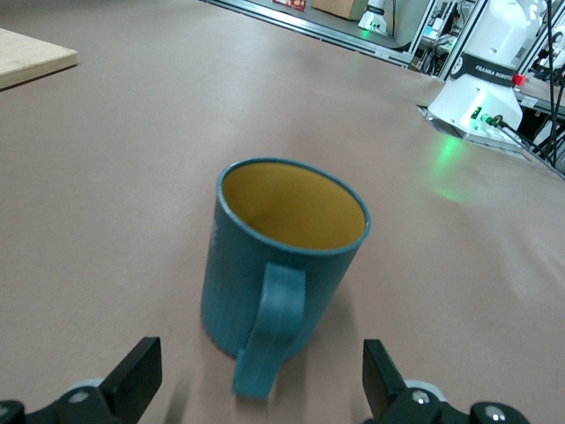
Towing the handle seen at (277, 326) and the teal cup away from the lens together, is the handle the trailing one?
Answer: yes
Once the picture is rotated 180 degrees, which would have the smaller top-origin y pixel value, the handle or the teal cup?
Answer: the handle
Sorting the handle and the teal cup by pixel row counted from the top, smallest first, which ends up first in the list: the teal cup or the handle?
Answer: the teal cup
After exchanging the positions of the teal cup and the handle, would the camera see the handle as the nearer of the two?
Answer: no
